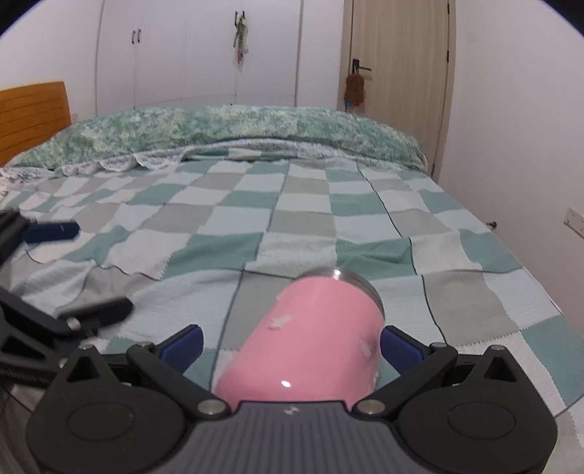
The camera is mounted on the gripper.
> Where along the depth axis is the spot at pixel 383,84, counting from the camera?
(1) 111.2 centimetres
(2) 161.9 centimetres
(2)
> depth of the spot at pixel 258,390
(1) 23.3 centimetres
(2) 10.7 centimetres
(2)
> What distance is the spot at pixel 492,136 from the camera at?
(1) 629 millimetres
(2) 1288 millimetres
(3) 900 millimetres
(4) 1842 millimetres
(2)
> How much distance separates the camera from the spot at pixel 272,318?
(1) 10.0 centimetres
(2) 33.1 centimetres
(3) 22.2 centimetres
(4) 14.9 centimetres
(4)
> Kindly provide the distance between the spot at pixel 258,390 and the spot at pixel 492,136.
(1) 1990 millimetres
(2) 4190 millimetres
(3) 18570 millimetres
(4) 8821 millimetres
(1)
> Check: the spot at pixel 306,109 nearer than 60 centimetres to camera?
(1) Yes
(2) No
(2)
